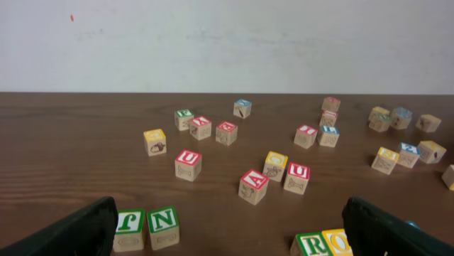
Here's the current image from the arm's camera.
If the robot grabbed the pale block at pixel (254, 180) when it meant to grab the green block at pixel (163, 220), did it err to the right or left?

right

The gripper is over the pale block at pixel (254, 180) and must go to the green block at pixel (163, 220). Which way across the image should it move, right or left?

left

